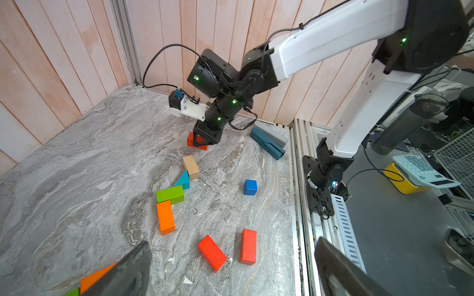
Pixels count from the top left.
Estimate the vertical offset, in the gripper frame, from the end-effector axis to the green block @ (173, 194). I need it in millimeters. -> 174mm down
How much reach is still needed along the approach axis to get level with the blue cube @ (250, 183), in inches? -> 11.9in
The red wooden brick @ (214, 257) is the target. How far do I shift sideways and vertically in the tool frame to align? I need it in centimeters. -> 3.5cm to the left and 23.5cm down
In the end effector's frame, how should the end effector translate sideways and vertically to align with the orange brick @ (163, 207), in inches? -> 6.0in to the left and 7.2in down
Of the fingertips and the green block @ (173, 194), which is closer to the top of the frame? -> the green block @ (173, 194)
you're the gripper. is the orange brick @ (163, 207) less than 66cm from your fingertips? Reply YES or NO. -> YES
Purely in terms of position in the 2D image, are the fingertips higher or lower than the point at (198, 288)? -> higher
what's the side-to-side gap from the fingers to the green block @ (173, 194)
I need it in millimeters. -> 139mm to the left
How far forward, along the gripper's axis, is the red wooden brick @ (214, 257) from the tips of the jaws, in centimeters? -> 14.1cm
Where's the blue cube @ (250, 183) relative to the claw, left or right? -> right
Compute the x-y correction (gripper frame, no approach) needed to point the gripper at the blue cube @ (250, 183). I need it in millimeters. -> 50mm to the right and 188mm down
